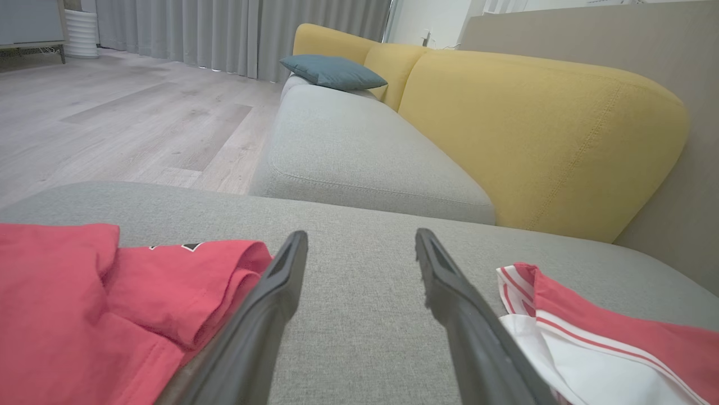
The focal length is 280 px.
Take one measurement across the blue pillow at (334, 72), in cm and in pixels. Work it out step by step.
Actual size ≈ 65.5 cm
Opposite edges: (280, 60), (386, 84)
Size in pixels = √((386 - 280)² + (84 - 60)²) = 109 px
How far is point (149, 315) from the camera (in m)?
0.16
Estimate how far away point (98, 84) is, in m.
1.75
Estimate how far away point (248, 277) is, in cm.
17.1
